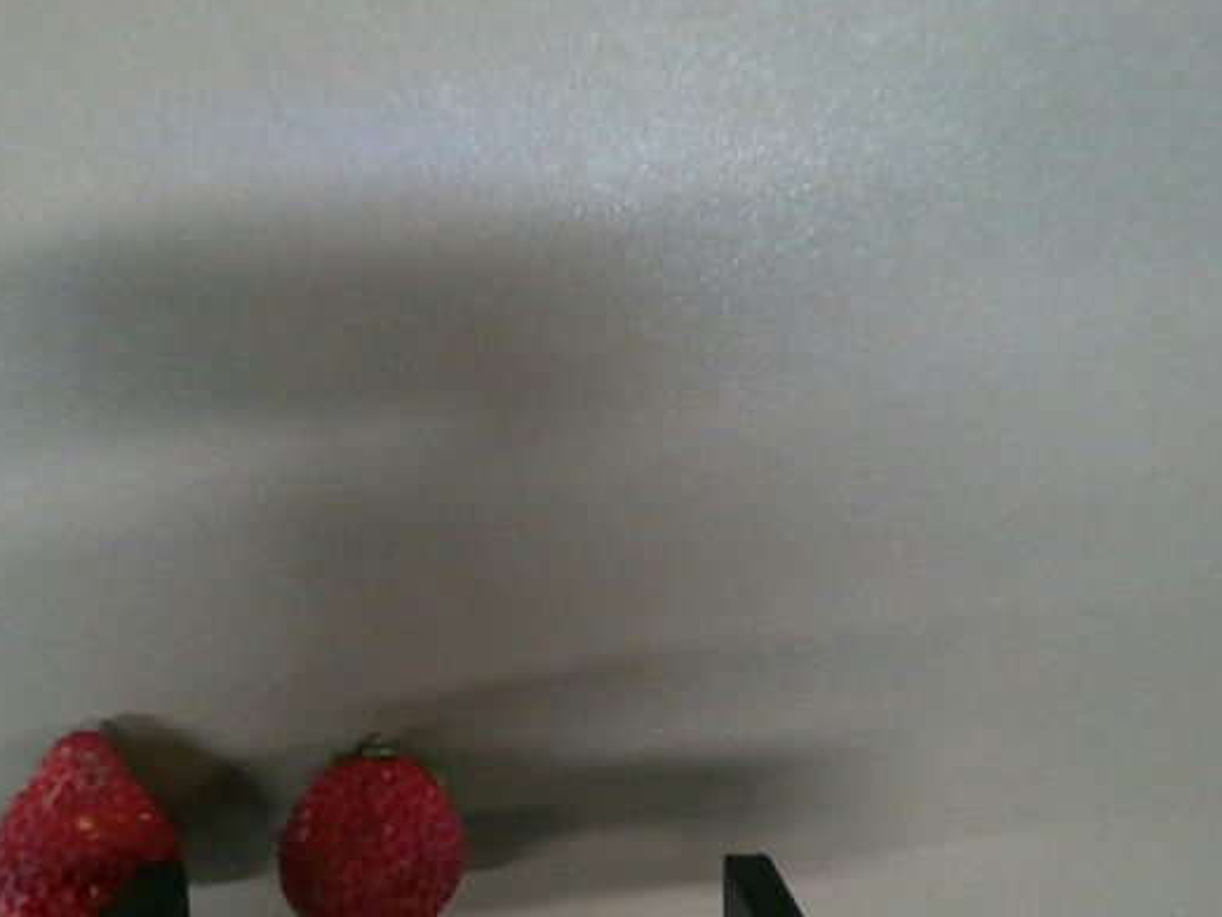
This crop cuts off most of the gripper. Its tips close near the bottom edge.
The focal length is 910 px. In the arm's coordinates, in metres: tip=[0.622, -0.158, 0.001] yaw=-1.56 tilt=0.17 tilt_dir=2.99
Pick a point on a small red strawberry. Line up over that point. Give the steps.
Small red strawberry: pixel (374, 840)
Going straight down, the gripper lands at: (458, 875)
Gap right in the picture ≈ -0.013 m
Gap up in the picture ≈ 0.012 m
Picture right, in the arm's axes = (cos(yaw), sin(yaw)) = (cos(-1.56), sin(-1.56)) = (0.011, -1.000)
Picture up, in the arm's axes = (-sin(yaw), cos(yaw)) = (1.000, 0.011)
Move = gap right × picture right + gap up × picture up = -0.013 × (0.011, -1.000) + 0.012 × (1.000, 0.011) = (0.012, 0.013) m
New position = tip + move = (0.622, -0.158) + (0.012, 0.013) = (0.634, -0.145) m
Distance to move = √(0.012² + 0.013²) = 0.018 m
Lined up to begin with (within 0.02 m)? 0.018 < 0.02, so yes
